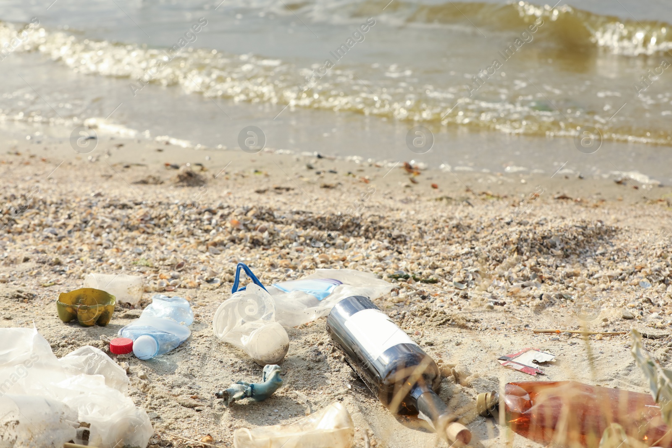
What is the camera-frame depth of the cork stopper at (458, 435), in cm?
178.3
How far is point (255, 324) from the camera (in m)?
2.051
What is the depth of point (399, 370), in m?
1.875
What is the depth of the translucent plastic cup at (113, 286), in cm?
222.1
